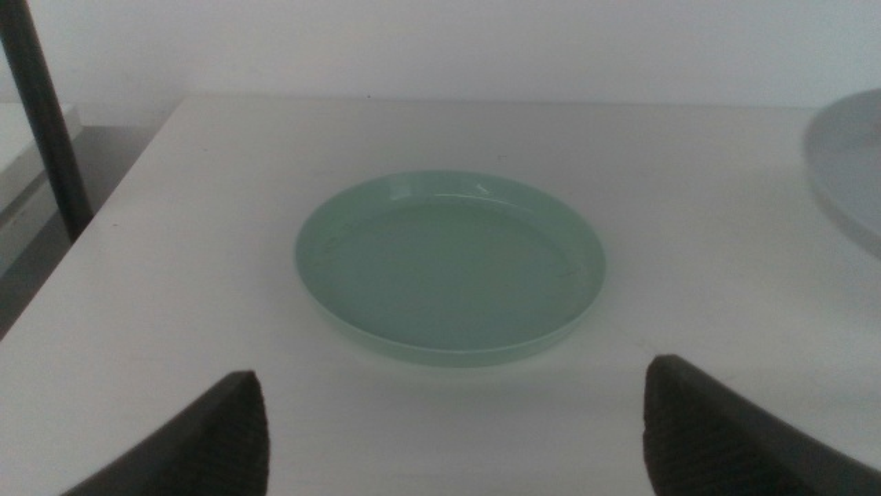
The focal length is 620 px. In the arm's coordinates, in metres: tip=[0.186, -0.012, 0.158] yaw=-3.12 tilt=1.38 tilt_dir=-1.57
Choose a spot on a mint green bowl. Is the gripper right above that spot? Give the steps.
Mint green bowl: at (450, 266)
Spot straight below the gripper: below the image
Gap right in the image ≈ 0.012 m
Gap up in the image ≈ 0.230 m
Image right, in the arm's axes = (cos(yaw), sin(yaw)) = (cos(-3.12), sin(-3.12)) = (-1.000, -0.022)
Image up, in the arm's axes = (-sin(yaw), cos(yaw)) = (0.022, -1.000)
Move = gap right · image right + gap up · image up = 0.012 · (-1.000, -0.022) + 0.230 · (0.022, -1.000) = (-0.007, -0.230) m
New position = tip + move = (0.186, -0.012) + (-0.007, -0.230) = (0.179, -0.242) m
Length of the move = √((-0.007)² + (-0.230)²) = 0.230 m
Lined up (within 0.02 m)? 0.230 ≥ 0.02, so no
